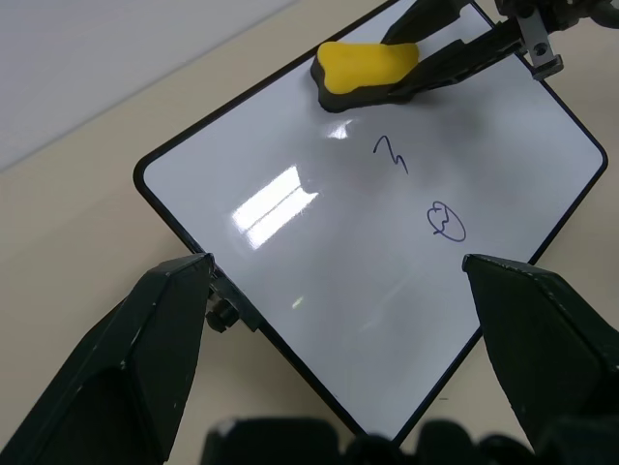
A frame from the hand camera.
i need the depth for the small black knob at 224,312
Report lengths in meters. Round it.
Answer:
0.18 meters
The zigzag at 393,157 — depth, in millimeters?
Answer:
235 millimeters
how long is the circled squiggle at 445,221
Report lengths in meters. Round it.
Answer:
0.03 meters
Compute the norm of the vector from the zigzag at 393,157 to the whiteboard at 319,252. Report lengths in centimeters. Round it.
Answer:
8 centimeters
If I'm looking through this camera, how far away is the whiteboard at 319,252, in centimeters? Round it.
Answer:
21 centimeters
